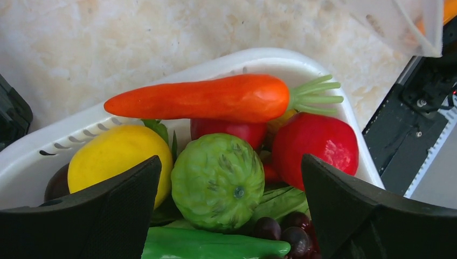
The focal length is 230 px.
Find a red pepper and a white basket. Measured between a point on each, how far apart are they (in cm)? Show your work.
Red pepper: at (316, 135), depth ≈ 19.1 cm
White basket: at (29, 167), depth ≈ 18.0 cm
Offset in the image plane ≈ 22.9 cm
Depth offset = 19.1 - 18.0 = 1.1 cm
Distance = √(offset in the image plane² + depth offset²) = √(22.9² + 1.1²) = 22.9 cm
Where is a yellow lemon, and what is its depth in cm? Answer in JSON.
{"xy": [124, 145], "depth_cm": 16.6}
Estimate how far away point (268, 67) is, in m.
0.21
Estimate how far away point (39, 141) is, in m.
0.18
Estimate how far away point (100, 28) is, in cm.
32.8
